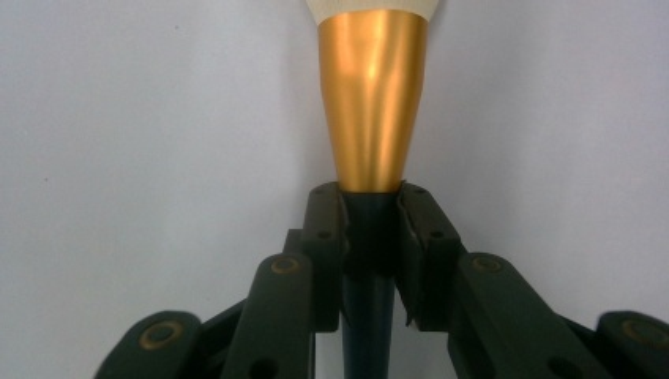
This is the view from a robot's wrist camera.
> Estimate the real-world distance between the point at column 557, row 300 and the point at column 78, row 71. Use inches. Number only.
6.7
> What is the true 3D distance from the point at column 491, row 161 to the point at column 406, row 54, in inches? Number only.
2.0
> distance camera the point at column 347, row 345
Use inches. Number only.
3.5
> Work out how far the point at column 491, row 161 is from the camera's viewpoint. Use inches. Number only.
4.4
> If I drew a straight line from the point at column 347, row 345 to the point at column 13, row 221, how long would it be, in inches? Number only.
4.2
